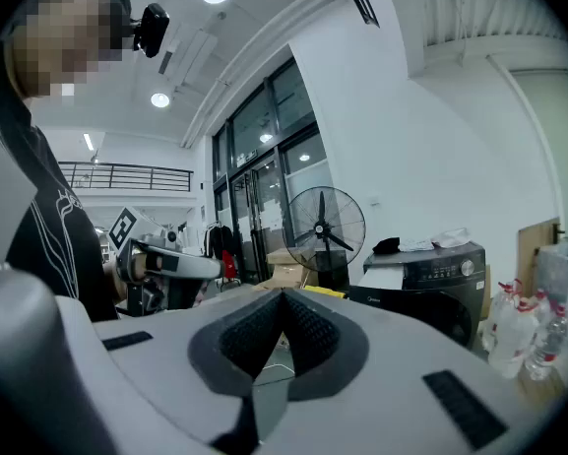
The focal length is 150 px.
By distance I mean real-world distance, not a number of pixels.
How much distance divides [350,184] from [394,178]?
1.436 feet

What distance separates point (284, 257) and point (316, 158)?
156.4 centimetres

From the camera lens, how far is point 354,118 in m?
1.32

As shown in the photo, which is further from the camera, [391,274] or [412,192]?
[412,192]

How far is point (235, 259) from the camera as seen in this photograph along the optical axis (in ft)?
11.50

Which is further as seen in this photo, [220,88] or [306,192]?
[220,88]

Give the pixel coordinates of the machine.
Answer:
(438, 285)

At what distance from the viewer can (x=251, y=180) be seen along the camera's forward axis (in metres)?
3.06

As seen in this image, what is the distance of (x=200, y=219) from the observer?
14.953 feet

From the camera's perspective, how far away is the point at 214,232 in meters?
3.29

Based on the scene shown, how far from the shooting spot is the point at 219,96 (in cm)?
306.4

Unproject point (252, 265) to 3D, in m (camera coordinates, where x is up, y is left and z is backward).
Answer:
(-0.849, 0.698, -3.220)

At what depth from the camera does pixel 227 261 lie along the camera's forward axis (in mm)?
3158

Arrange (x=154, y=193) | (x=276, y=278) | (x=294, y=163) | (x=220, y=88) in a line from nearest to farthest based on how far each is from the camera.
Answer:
(x=276, y=278)
(x=294, y=163)
(x=220, y=88)
(x=154, y=193)

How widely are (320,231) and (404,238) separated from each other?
0.78 metres

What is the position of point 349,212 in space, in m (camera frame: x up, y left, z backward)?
(0.134, -0.594, -1.269)

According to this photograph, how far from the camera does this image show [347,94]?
1.31 m

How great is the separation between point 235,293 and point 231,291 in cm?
21.3
